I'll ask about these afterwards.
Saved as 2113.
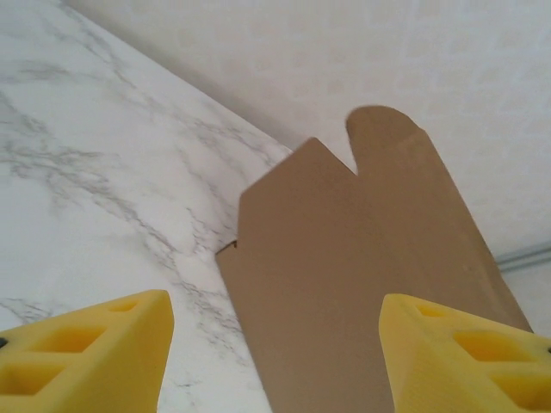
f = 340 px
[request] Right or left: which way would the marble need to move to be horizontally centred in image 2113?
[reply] Right.
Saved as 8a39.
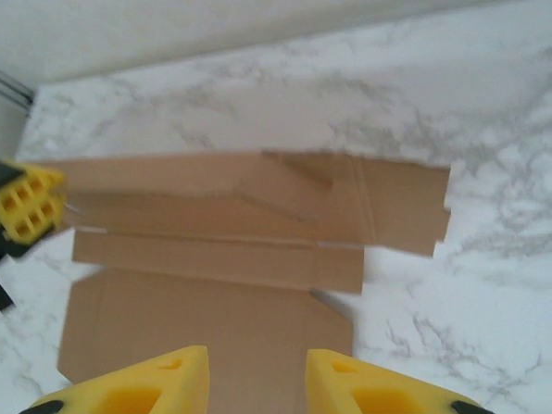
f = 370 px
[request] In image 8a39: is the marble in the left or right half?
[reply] Right.
